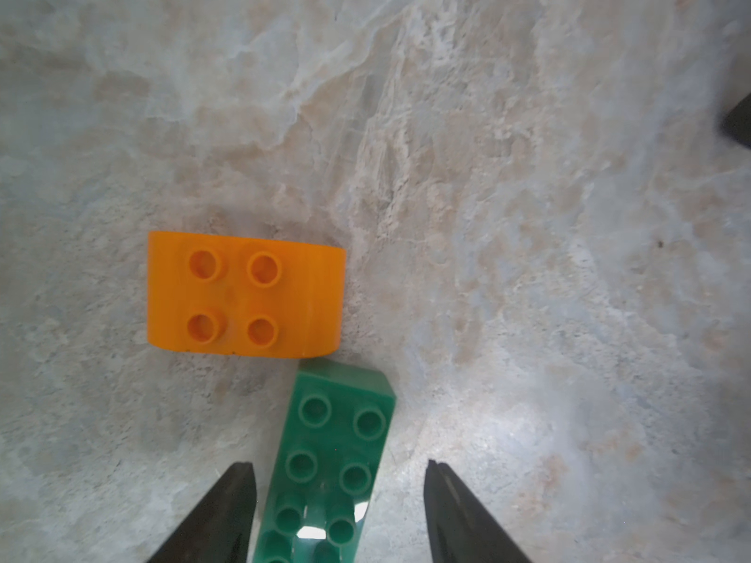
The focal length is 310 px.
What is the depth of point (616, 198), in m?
0.106
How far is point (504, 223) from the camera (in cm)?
10.4
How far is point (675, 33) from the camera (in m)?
0.101
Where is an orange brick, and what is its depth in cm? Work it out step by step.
Location: (244, 295)
Opposite edges: (148, 289), (342, 303)
Span in the image = √((342 − 148)² + (303 − 289)²) = 195 px
True span ≈ 5.5 cm
Depth = focal length × true span / span in the image = 310 × 5.5 / 195 = 8.7 cm
